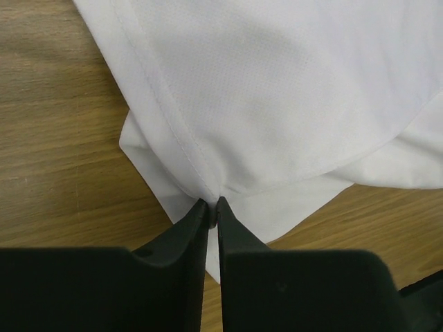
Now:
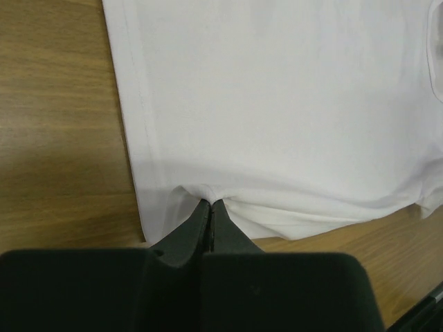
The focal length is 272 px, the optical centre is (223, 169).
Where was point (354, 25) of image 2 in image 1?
out of view
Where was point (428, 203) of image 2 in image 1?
out of view
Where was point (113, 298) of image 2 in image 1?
on the gripper
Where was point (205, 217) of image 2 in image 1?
on the gripper
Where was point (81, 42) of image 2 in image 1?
out of view
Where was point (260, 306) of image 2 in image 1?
on the gripper
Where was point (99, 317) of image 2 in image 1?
on the gripper
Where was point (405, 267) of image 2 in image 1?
out of view
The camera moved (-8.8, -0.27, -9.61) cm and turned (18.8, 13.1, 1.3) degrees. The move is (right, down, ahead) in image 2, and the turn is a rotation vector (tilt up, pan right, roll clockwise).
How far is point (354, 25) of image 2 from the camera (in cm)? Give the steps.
Match in image 1: out of view, so can't triangulate
Depth by eye ≈ 30.0 cm
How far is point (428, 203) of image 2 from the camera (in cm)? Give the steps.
Match in image 1: out of view, so can't triangulate
Depth by eye ≈ 41.5 cm
